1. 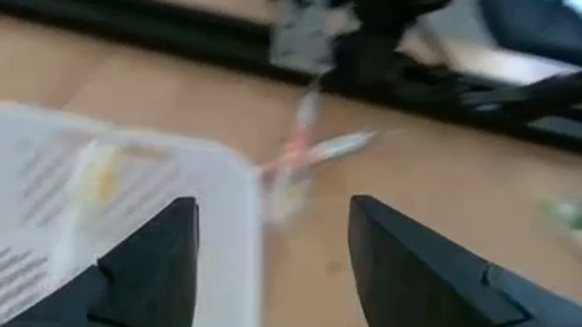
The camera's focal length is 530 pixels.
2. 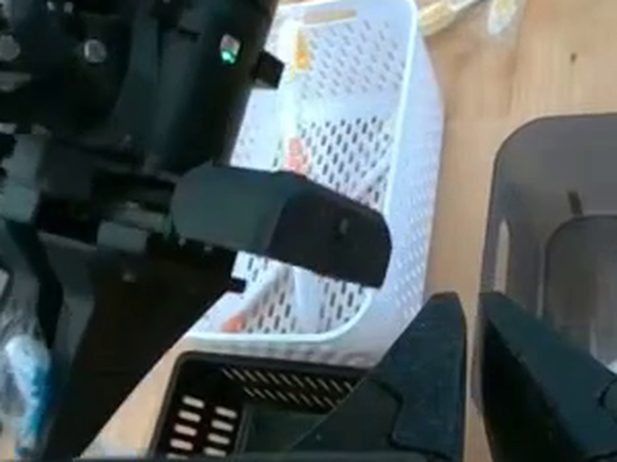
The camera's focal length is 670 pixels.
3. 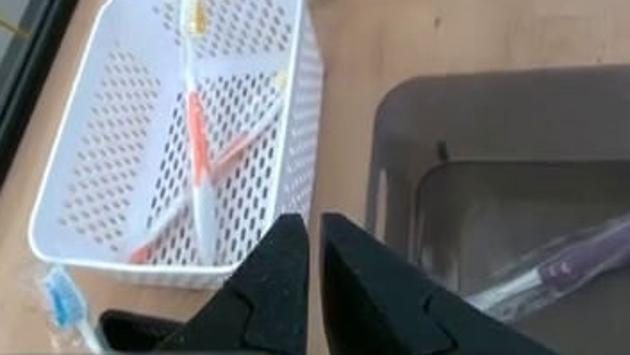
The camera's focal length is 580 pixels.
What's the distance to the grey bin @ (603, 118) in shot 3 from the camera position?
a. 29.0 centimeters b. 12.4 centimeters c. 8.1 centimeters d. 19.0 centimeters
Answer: a. 29.0 centimeters
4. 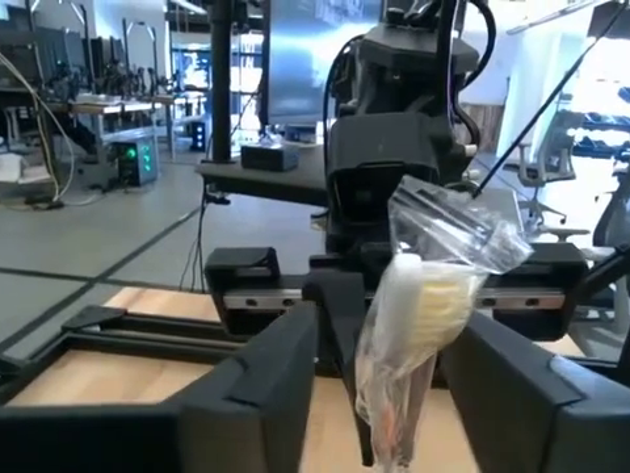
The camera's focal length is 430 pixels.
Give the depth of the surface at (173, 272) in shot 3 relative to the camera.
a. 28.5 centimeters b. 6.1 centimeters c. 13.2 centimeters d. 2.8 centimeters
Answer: a. 28.5 centimeters
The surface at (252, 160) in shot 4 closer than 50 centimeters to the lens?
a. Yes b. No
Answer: b. No
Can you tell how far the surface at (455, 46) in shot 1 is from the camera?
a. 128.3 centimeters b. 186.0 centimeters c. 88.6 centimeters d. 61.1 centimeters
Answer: d. 61.1 centimeters
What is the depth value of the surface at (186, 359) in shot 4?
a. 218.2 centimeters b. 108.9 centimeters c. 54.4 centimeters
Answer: c. 54.4 centimeters
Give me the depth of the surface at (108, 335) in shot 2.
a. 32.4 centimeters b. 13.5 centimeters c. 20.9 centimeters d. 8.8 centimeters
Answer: c. 20.9 centimeters
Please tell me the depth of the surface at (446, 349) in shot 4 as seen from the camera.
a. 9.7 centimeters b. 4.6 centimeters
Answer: a. 9.7 centimeters
